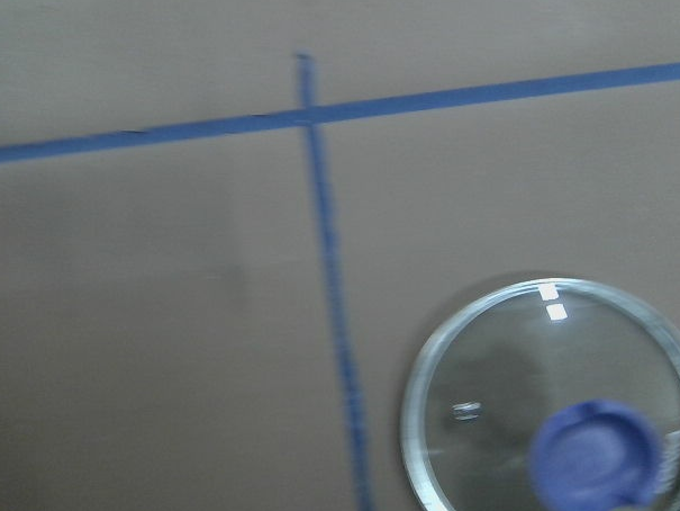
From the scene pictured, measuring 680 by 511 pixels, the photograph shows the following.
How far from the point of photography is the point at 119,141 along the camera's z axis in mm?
306

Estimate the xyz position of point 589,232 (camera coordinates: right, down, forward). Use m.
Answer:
(0.144, -0.013, 0.304)

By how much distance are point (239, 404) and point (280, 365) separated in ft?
0.11

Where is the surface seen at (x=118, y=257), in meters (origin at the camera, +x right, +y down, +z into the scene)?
(-0.130, 0.001, 0.306)

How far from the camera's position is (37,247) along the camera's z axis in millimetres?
306

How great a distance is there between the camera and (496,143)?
30.5cm

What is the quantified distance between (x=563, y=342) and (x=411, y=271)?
3.74 inches

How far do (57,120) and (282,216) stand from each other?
14.4 centimetres

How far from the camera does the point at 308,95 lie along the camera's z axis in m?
0.30

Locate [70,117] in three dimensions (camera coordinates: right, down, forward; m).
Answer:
(-0.159, -0.081, 0.306)

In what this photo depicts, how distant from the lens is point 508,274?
11.95 inches

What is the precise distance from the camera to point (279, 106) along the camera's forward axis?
305mm

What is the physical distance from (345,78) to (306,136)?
41 millimetres

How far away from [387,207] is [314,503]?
178 millimetres

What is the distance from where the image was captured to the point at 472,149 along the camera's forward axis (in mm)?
305

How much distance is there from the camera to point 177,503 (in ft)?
1.00

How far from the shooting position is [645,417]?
0.30 meters

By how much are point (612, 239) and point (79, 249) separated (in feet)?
1.02
